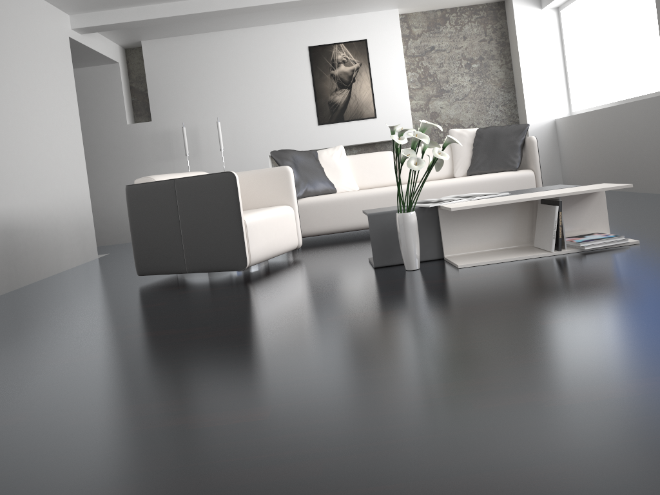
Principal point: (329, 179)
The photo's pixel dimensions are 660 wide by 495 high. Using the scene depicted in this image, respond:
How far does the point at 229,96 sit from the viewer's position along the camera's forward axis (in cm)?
716

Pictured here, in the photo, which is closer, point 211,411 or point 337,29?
point 211,411

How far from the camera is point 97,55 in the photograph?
261 inches

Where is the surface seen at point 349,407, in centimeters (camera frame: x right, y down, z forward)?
(5, 56, 140)

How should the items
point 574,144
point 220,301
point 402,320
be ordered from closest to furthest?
point 402,320, point 220,301, point 574,144

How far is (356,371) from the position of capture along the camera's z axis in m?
1.64

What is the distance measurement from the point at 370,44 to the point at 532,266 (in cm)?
491

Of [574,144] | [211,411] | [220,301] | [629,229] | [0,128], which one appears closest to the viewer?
[211,411]

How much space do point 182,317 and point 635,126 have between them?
4656 mm

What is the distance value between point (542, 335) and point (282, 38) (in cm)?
599

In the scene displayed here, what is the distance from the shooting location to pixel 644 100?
16.9 ft

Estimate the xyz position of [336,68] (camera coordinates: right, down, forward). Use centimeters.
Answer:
(8, -140, 715)

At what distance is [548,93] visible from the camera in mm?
7182

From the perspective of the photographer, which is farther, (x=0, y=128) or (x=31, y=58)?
(x=31, y=58)

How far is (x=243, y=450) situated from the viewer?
124cm

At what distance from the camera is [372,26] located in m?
7.15

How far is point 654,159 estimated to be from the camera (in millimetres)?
5132

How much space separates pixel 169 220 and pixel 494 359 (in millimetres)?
2535

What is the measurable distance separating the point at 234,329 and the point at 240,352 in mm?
338

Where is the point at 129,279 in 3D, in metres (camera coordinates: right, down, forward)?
(-1.42, 0.71, 4.02)

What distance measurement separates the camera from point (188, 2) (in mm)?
5817

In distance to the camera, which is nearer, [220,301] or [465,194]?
[220,301]

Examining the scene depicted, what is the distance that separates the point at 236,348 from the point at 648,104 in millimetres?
4638
